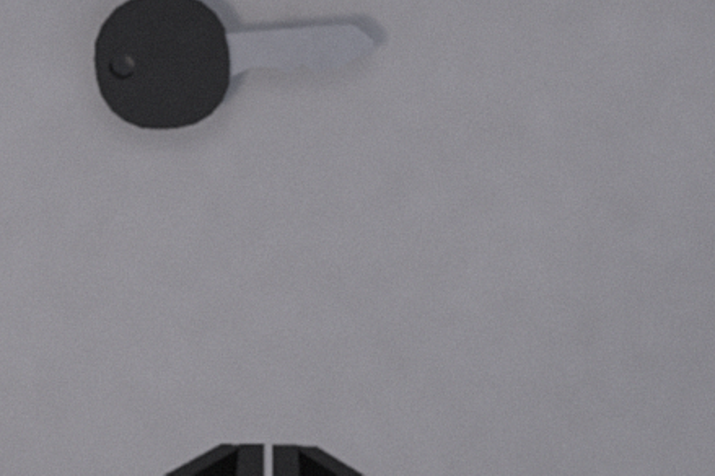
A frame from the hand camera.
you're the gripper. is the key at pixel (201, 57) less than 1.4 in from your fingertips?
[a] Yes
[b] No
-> [b]
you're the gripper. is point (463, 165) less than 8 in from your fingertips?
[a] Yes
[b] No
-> [a]
